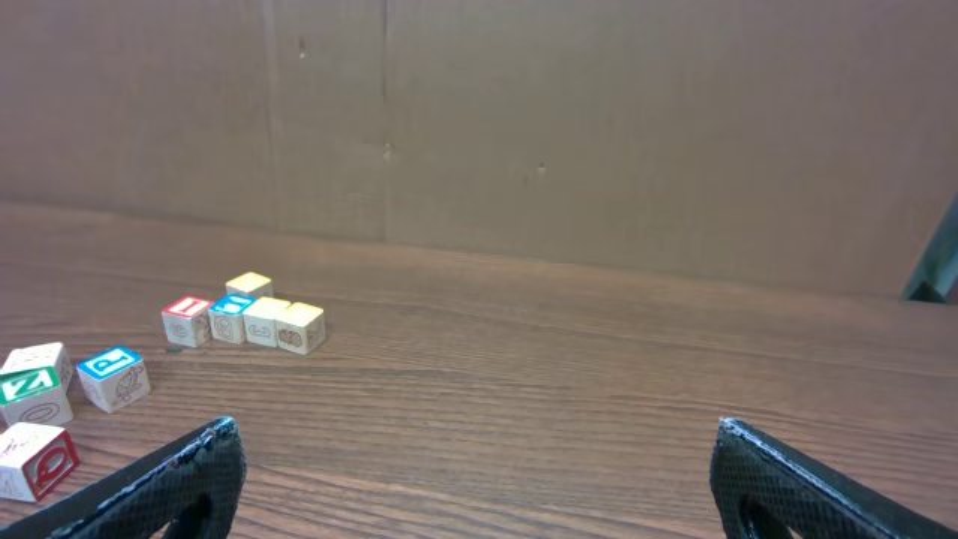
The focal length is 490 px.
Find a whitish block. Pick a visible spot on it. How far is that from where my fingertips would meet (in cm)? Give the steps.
Where the fingertips would meet: pixel (473, 446), depth ~ 9.5 cm
Whitish block: pixel (114, 379), depth ~ 33.3 cm
Ahead = object depth - fingertip depth = 33.3 - 9.5 = 23.8 cm
Right of the fingertips ~ -25.0 cm
Down from the fingertips ~ 4.3 cm
Distance = sqrt(ahead**2 + right**2 + down**2) = sqrt(23.8**2 + (-25.0)**2 + 4.3**2) = 34.8 cm
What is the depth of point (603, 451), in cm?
34.2
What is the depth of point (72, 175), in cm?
66.3
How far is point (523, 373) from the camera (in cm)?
41.7
